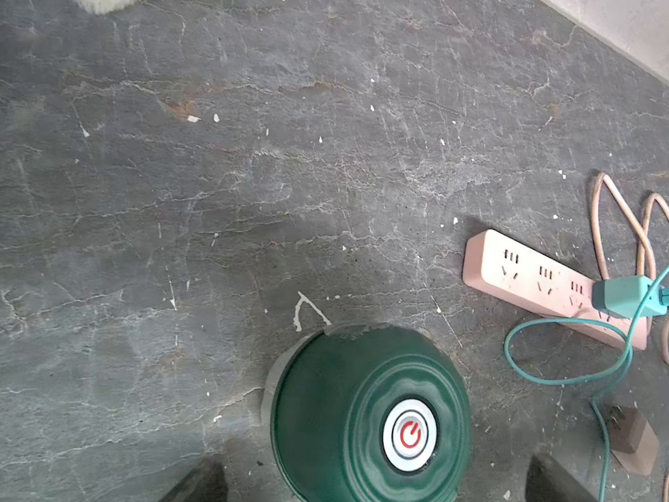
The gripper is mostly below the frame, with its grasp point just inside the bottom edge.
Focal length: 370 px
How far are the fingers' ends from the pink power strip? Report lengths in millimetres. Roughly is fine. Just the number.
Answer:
246
